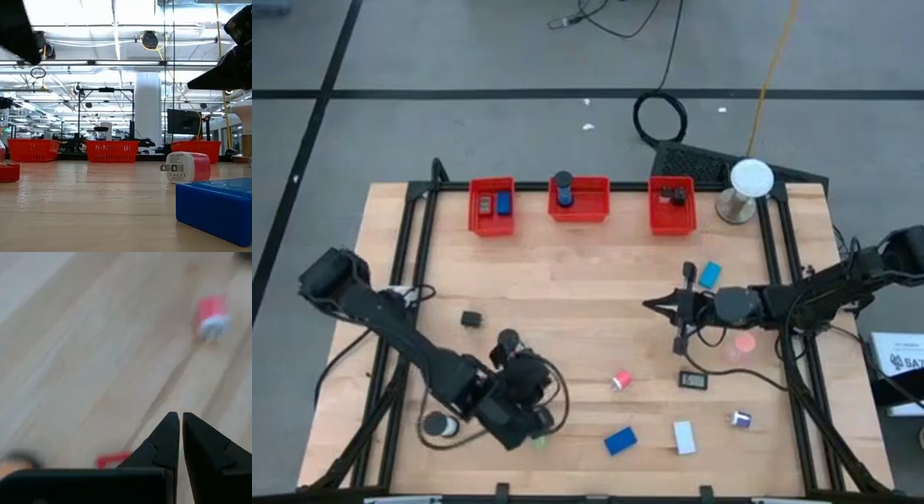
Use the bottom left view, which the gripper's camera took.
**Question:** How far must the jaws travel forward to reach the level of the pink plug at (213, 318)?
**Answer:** In the gripper's forward direction, the gap from the tips to the pink plug at (213, 318) measures 15.1 cm.

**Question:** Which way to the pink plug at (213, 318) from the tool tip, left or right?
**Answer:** Aligning the TCP with the pink plug at (213, 318) requires a shift to the right.

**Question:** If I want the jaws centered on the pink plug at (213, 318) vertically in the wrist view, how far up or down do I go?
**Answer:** In the gripper's frame, the pink plug at (213, 318) sits relative to its pointing line, up or down, at 3.6 cm up.

